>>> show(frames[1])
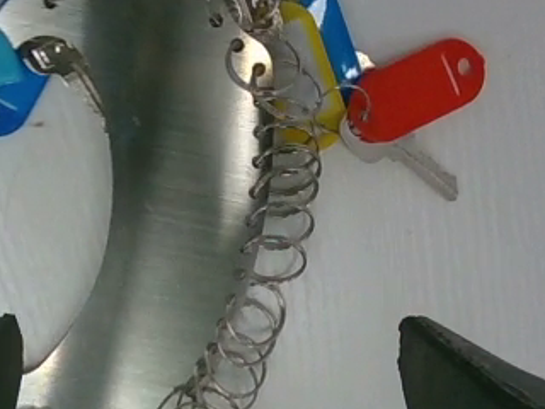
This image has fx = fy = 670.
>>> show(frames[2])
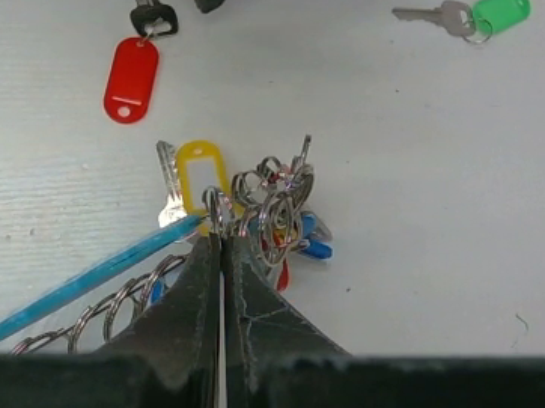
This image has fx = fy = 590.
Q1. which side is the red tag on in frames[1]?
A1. Right

